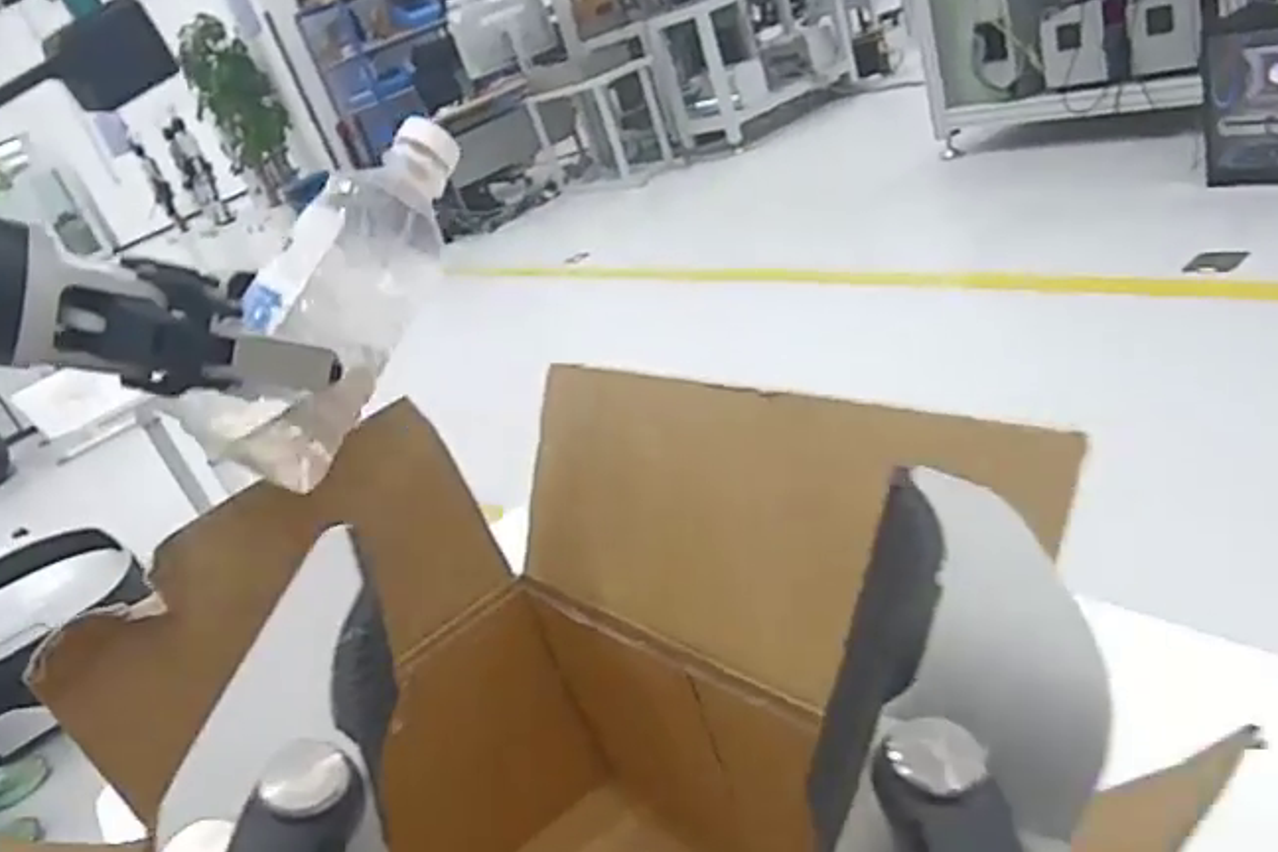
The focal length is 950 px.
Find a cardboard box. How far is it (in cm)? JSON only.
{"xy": [559, 789], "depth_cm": 58.2}
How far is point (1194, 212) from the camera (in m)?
2.50
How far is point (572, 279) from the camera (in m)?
4.01
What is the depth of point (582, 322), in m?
3.48
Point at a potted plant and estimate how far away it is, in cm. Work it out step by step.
Location: (227, 73)
Edges: (195, 18), (283, 185)
Apparent span = √((283 - 195)² + (185 - 18)²) = 189 px
Real span ≈ 134.8 cm
Depth = focal length × real span / apparent span = 950 × 134.8 / 189 = 677.6 cm
